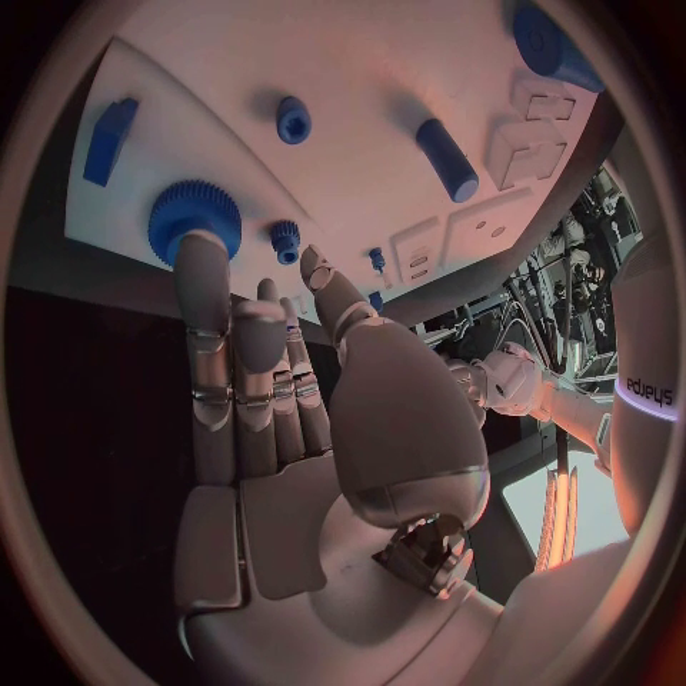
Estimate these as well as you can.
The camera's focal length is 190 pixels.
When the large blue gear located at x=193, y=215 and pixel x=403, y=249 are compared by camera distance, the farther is pixel x=403, y=249.
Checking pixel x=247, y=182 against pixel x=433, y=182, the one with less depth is pixel x=247, y=182.
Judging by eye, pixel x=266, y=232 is 128 millimetres from the camera.
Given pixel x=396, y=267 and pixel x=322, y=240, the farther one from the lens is pixel x=396, y=267.
